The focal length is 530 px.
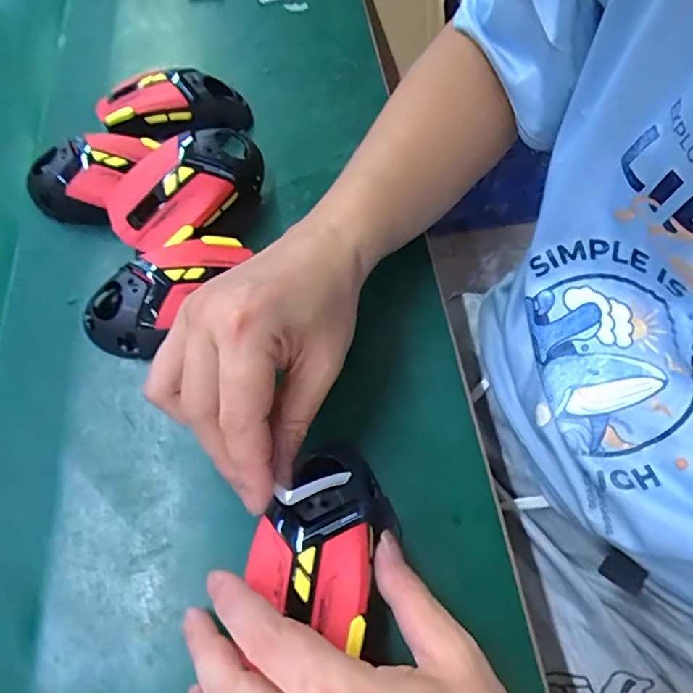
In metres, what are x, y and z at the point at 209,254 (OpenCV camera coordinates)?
(-0.090, -0.060, 0.348)

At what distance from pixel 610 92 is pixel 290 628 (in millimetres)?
291

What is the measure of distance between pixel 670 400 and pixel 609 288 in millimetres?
73

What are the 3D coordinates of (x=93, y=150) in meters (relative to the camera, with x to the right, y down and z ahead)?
(-0.184, -0.143, 0.386)

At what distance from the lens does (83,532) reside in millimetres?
294

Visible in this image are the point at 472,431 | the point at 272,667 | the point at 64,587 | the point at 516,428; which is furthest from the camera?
the point at 516,428

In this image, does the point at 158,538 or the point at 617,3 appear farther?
the point at 158,538

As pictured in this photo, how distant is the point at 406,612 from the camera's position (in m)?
0.244

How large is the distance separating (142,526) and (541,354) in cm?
26.2

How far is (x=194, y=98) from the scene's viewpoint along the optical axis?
0.426 m

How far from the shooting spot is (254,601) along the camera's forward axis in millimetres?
229

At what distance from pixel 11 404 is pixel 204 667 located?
0.213 m

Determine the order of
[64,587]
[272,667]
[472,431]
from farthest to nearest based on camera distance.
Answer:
[472,431] > [64,587] > [272,667]

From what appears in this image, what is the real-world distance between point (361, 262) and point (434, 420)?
0.111m

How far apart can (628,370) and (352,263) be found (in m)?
0.177

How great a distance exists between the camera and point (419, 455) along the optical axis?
1.050ft

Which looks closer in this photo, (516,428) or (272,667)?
(272,667)

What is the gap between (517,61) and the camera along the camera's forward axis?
32.4 centimetres

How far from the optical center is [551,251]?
32.9 cm

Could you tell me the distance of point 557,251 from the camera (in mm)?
327

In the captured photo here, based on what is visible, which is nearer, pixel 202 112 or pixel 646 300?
pixel 646 300

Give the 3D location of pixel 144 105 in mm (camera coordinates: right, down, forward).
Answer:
(-159, -190, 416)

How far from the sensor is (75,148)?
15.64 inches
